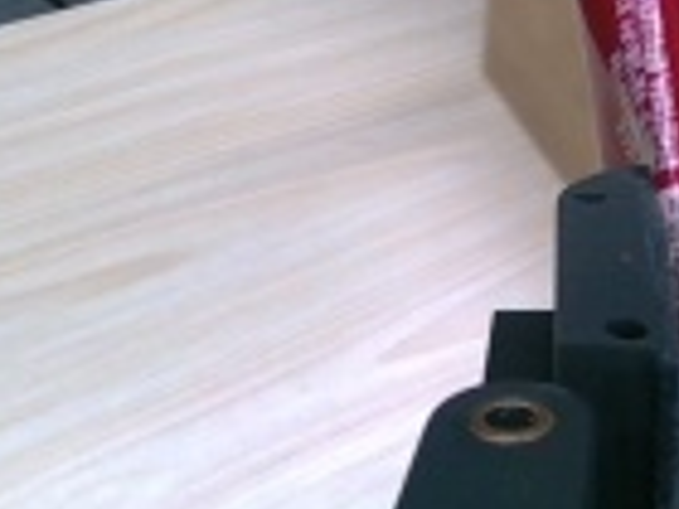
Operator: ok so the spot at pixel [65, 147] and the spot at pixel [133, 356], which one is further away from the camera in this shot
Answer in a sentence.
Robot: Between the spot at pixel [65, 147] and the spot at pixel [133, 356], the one lying at greater depth is the spot at pixel [65, 147].
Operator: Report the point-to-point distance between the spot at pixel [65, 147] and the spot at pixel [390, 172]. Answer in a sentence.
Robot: Going straight from the spot at pixel [65, 147] to the spot at pixel [390, 172] covers 0.095 meters.
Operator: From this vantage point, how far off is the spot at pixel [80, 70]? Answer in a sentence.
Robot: The distance from the camera to the spot at pixel [80, 70] is 0.356 meters.
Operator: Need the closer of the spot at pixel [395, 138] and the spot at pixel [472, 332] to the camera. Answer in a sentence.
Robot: Of the two, the spot at pixel [395, 138] and the spot at pixel [472, 332], the one nearest the camera is the spot at pixel [472, 332].
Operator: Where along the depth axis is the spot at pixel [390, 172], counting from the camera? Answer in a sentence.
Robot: The camera is separated from the spot at pixel [390, 172] by 0.321 meters.
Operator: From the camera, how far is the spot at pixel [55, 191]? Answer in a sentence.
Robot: Measured from the camera, the spot at pixel [55, 191] is 0.324 meters away.
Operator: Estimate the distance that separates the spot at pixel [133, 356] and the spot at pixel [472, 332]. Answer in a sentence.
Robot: The distance from the spot at pixel [133, 356] to the spot at pixel [472, 332] is 0.086 meters.
